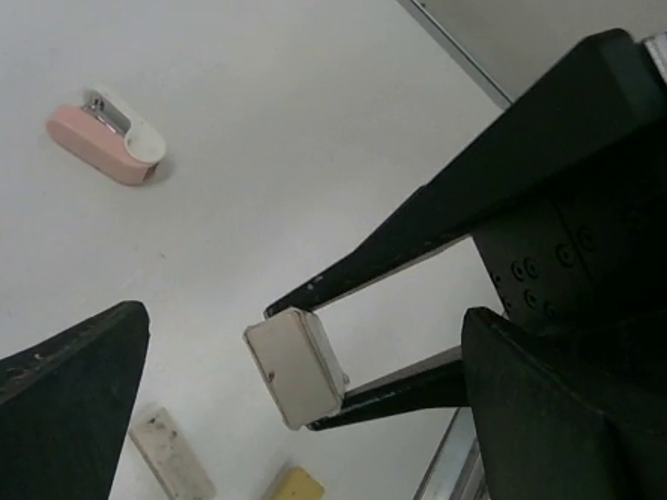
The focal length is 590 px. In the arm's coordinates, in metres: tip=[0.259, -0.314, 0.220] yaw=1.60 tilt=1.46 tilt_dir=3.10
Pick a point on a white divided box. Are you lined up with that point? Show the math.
White divided box: pixel (304, 376)
Going straight down, the gripper lands at: (291, 323)
Gap right in the picture ≈ 0.007 m
Gap up in the picture ≈ -0.011 m
Picture right, in the arm's axes = (cos(yaw), sin(yaw)) = (cos(1.60), sin(1.60)) = (-0.029, 1.000)
Picture up, in the arm's axes = (-sin(yaw), cos(yaw)) = (-1.000, -0.029)
Move = gap right × picture right + gap up × picture up = 0.007 × (-0.029, 1.000) + (-0.011) × (-1.000, -0.029) = (0.011, 0.007) m
New position = tip + move = (0.259, -0.314) + (0.011, 0.007) = (0.270, -0.307) m
Length of the move = √(0.011² + 0.007²) = 0.013 m
Lined up (within 0.02 m)? 0.013 < 0.02, so yes
